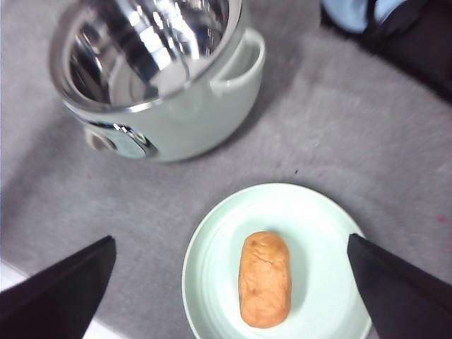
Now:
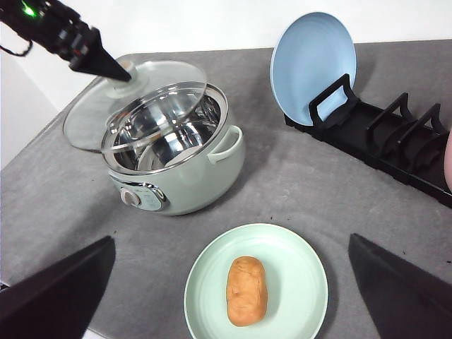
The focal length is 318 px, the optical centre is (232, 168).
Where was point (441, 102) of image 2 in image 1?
out of view
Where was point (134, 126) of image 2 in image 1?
[95, 27]
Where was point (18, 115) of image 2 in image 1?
out of view
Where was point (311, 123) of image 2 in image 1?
[362, 27]
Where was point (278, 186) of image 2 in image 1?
[307, 124]
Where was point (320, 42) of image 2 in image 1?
out of view
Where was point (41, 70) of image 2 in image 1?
out of view
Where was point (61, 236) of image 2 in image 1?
[23, 178]
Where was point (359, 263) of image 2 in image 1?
on the gripper
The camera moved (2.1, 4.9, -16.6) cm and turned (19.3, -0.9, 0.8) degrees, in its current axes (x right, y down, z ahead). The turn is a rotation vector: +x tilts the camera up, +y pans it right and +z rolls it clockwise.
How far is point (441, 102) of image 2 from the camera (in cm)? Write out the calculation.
Match in image 1: out of view, so can't triangulate
Depth ≈ 59.8 cm
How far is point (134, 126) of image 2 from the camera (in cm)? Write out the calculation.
Match in image 1: (95, 27)
Lens distortion: small
Corrected for the turn = (95, 27) rotated by (-19.3, 0.9, -0.8) degrees = (111, 144)
Parallax in x = 111 - 134 = -23 px
Pixels from centre = 111 - 232 = -121 px
Depth = (focal length · move right - pixels from centre · move ahead) / parallax = (318 · 2.1 - (-121) · (-16.6)) / (-23) = (667.8 - 2008.6) / (-23) = -1340.8 / (-23) = 58.3 cm
